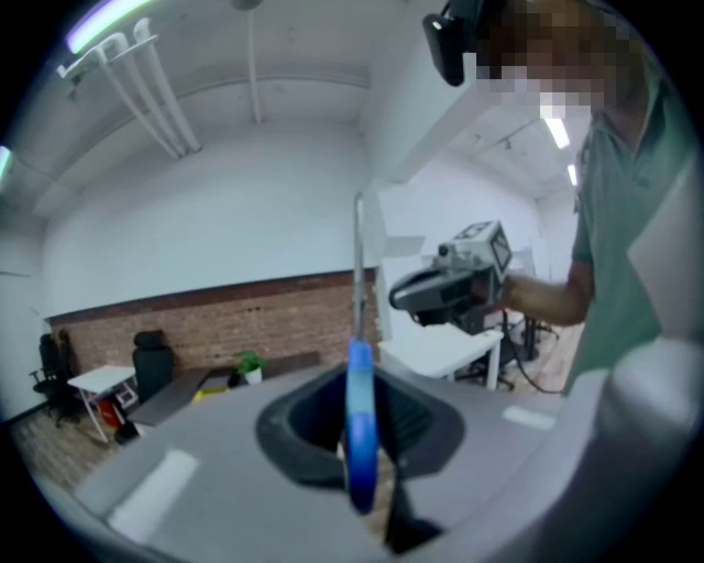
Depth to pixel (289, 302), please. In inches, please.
Depth: 51.0 inches.
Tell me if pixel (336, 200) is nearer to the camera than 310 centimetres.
yep
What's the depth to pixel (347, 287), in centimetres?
About 144.3 centimetres from the camera.
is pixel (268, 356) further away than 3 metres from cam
nope
